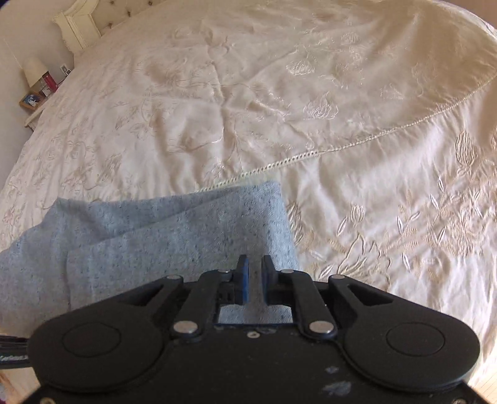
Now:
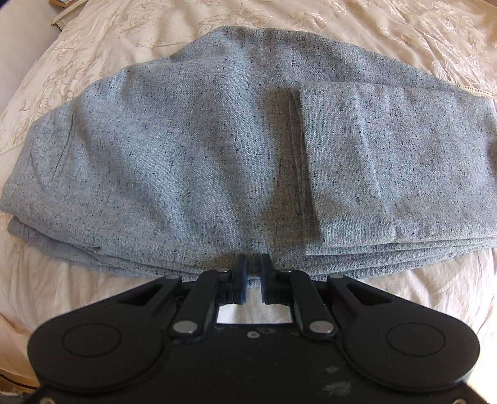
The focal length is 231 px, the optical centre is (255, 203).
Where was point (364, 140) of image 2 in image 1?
[92, 292]
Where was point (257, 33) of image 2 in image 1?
[66, 205]
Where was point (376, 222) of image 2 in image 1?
hidden
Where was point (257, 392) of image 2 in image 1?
on the gripper
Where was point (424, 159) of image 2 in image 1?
hidden
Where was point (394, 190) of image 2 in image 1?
hidden
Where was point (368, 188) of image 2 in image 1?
hidden
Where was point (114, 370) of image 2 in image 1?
on the gripper
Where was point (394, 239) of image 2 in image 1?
hidden
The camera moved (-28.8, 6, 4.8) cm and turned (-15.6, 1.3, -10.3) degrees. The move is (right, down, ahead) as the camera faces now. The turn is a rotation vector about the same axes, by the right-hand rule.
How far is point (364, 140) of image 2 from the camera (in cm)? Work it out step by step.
In image 1: (92, 292)
Lens distortion: too large to triangulate
Estimated depth ~ 16.4 cm
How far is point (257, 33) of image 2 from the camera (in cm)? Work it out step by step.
In image 1: (66, 205)
Lens distortion: too large to triangulate
Estimated depth ~ 19.6 cm
